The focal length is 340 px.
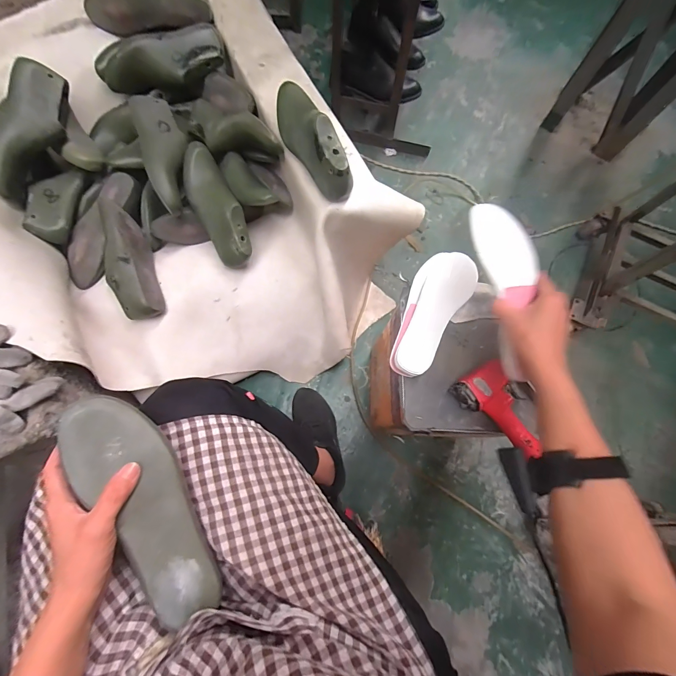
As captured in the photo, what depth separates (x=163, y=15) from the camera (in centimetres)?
75.2

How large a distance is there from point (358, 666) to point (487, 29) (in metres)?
1.848

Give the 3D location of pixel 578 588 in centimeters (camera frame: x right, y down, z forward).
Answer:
(21.6, 22.4, 30.1)

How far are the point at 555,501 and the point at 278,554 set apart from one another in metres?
0.292

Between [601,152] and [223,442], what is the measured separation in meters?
1.489

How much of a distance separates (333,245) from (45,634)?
2.113 ft

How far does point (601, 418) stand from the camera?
0.927 m

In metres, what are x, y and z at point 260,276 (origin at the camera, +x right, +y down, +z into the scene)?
(-0.181, -0.144, 0.782)

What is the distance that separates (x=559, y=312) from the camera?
0.419 m

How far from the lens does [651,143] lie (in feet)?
3.908

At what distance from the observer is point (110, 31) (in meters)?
0.769

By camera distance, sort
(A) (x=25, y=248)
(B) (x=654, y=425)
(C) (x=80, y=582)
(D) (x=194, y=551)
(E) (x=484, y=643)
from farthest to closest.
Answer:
(B) (x=654, y=425) → (E) (x=484, y=643) → (A) (x=25, y=248) → (D) (x=194, y=551) → (C) (x=80, y=582)

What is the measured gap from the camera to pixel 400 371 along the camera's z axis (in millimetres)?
557

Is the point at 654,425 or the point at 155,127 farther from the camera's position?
the point at 654,425

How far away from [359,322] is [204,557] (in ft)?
2.253

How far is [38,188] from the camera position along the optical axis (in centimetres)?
67.5

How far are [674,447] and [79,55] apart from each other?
1.747m

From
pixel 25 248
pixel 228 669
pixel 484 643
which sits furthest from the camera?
pixel 484 643

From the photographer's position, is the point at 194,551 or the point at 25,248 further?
the point at 25,248

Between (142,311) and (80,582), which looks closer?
(80,582)

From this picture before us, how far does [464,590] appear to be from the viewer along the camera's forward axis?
0.784 meters

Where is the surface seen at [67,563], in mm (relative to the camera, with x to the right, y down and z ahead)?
(-234, 195, 290)

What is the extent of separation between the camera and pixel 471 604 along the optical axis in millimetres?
774
